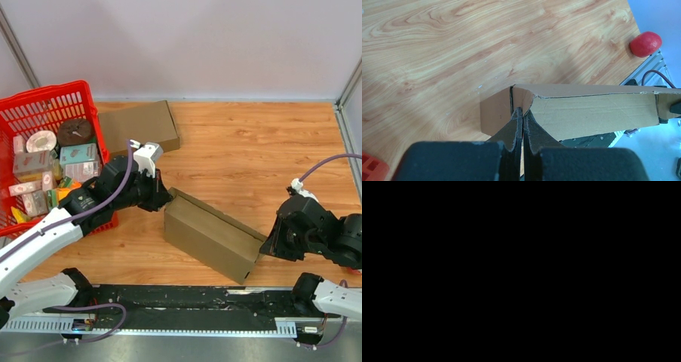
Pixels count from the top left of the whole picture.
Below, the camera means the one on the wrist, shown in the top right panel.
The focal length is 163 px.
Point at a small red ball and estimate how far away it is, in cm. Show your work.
Pixel: (646, 44)
Endpoints: (638, 35), (652, 53)
Span in the image = sqrt((652 - 638)**2 + (53 - 35)**2) = 23 px
Physical span ~ 7.1 cm
Distance from the camera = focal length * physical span / span in the image = 163 * 7.1 / 23 = 50.3 cm
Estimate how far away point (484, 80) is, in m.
0.34
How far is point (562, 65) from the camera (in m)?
0.42
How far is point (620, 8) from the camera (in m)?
0.54
